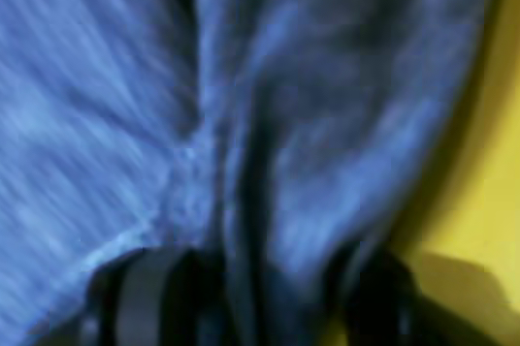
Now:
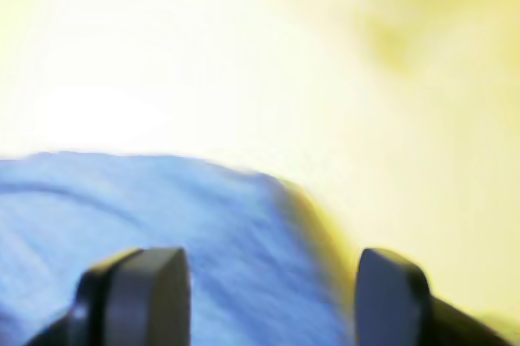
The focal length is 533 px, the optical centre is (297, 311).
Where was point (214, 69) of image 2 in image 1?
out of view
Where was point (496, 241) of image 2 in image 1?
out of view
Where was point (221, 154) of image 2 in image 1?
out of view
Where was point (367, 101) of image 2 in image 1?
out of view
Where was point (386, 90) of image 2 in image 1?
out of view
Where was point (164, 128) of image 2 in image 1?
out of view
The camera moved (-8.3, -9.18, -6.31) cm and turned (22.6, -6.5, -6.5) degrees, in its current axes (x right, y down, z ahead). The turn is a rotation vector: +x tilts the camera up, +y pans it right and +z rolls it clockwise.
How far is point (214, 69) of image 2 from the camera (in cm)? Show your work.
In image 1: out of view, so can't triangulate
Depth ≈ 27.0 cm
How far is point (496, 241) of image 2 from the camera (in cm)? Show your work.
In image 1: out of view, so can't triangulate
Depth ≈ 18.9 cm
